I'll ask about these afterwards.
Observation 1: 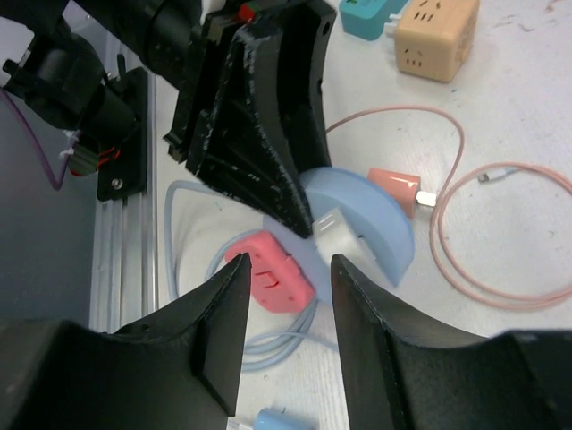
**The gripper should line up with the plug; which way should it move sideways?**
right

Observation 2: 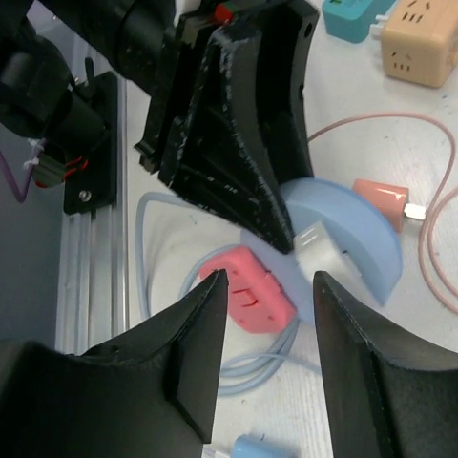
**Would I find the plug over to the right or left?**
right

